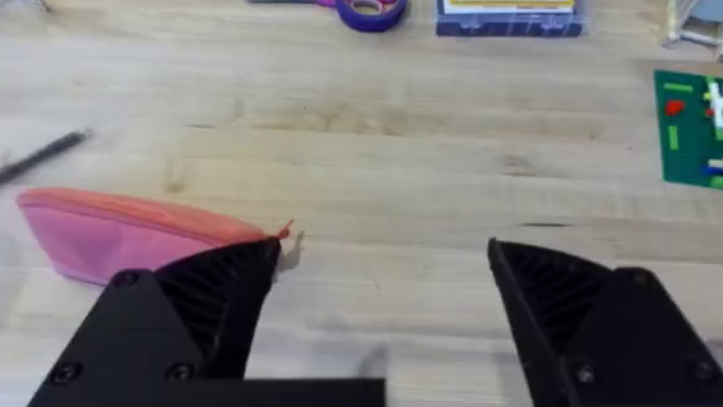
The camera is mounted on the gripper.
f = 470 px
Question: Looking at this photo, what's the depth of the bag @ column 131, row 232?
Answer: 41.0 cm

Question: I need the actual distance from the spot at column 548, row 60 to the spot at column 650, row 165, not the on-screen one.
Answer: 18.0 cm

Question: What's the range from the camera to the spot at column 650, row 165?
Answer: 51.6 cm

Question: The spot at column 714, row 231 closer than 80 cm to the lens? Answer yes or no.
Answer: yes

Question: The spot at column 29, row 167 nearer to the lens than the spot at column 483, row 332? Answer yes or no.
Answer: no

